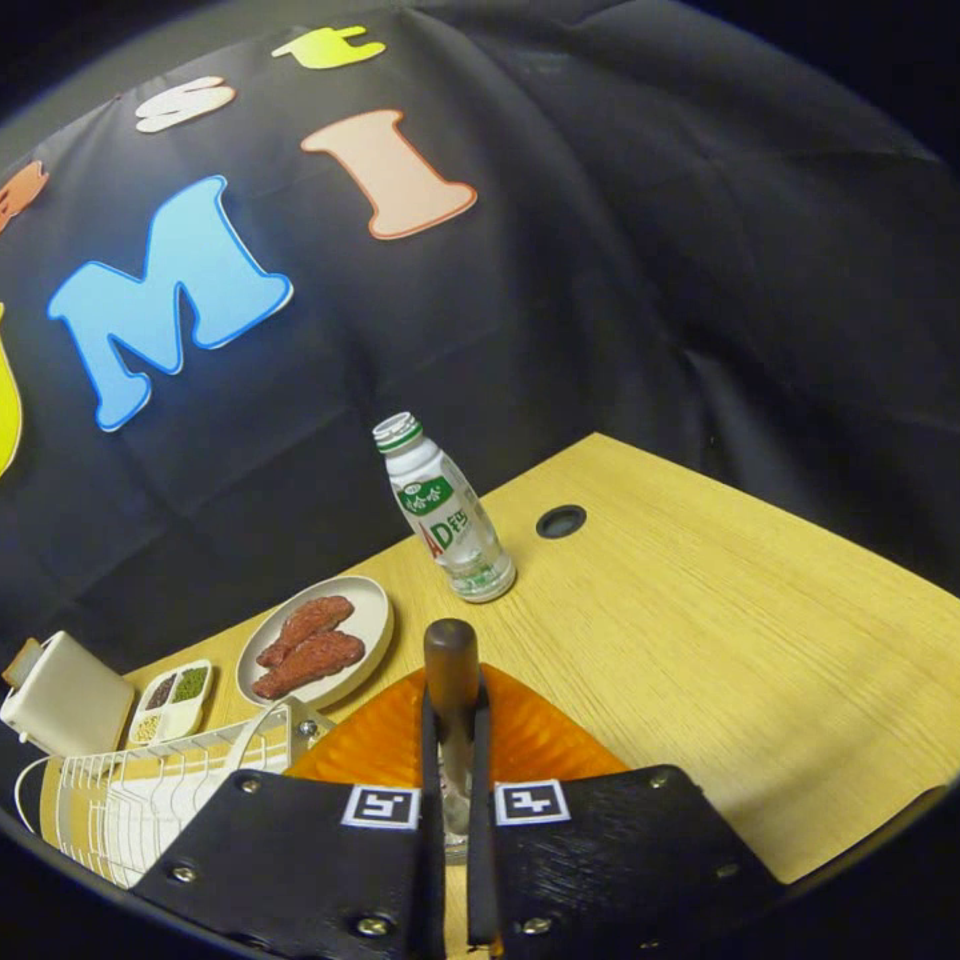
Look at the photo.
Q: If a curtain were drawn across the photo starting from the right edge, would the small divided tray at [174, 702] be hidden before the centre is?
A: no
Q: If this photo were flipped vertically, which side would the small divided tray at [174, 702] be on, left or right?
A: left
